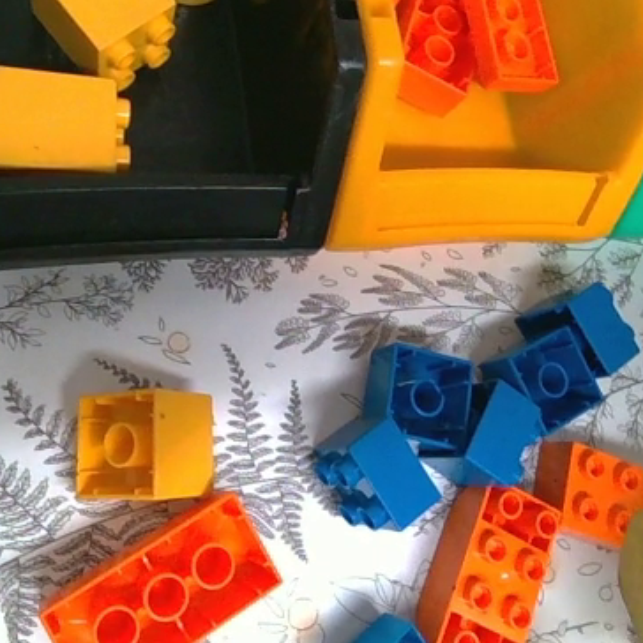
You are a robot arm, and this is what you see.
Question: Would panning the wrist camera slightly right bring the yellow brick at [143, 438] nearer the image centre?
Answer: no

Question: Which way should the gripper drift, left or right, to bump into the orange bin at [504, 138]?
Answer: right

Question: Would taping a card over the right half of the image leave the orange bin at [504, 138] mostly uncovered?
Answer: no

